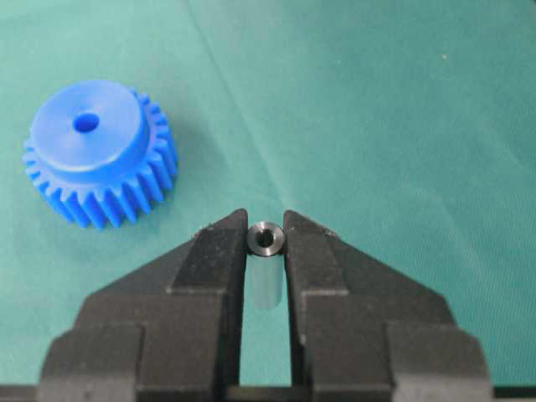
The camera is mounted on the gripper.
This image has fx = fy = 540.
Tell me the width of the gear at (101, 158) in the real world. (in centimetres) 7.9 centimetres
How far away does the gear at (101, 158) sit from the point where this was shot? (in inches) 10.7 inches
